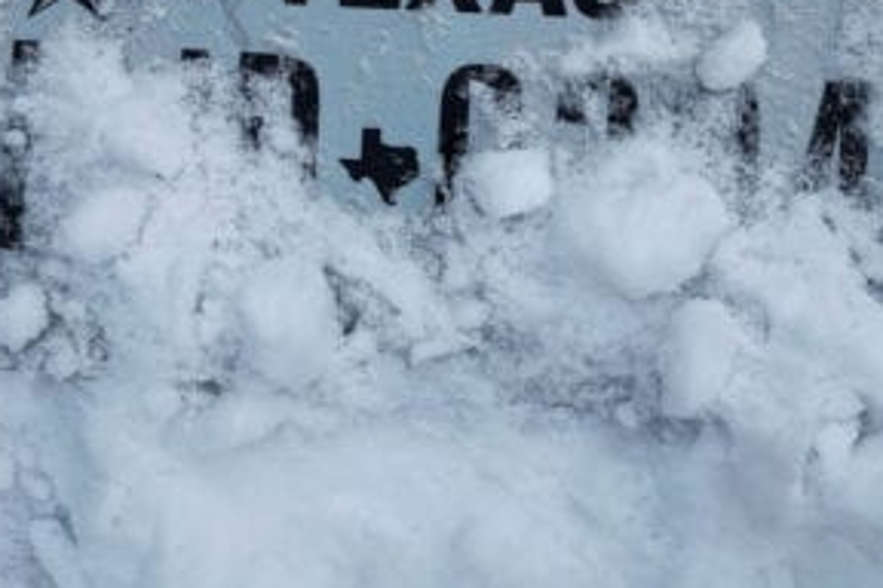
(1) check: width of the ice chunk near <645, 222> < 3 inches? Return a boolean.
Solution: True
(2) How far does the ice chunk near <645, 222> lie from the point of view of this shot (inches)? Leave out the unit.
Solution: 19.5
